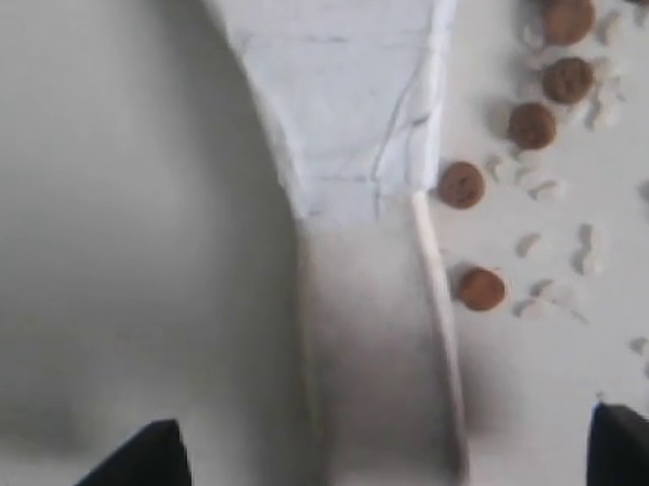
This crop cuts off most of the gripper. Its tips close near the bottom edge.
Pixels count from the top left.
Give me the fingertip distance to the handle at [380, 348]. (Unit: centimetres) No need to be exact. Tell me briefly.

It's 2 centimeters.

